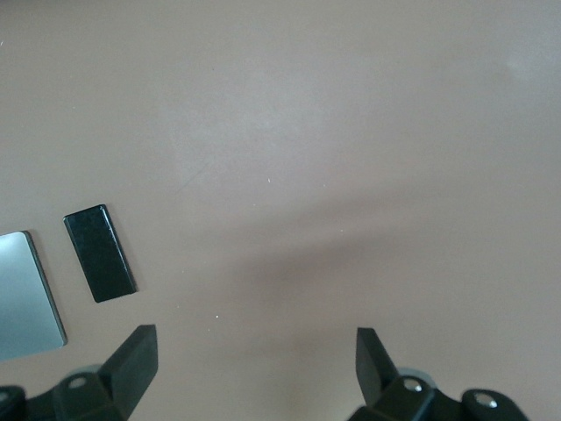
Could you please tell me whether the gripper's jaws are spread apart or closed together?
Spread apart
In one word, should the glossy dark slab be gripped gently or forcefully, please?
Gently
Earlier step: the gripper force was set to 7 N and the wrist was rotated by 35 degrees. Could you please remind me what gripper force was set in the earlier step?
7 N
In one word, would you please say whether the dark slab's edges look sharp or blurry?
Sharp
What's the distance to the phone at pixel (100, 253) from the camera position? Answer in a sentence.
From the lens, the phone at pixel (100, 253) is about 56.6 centimetres away.
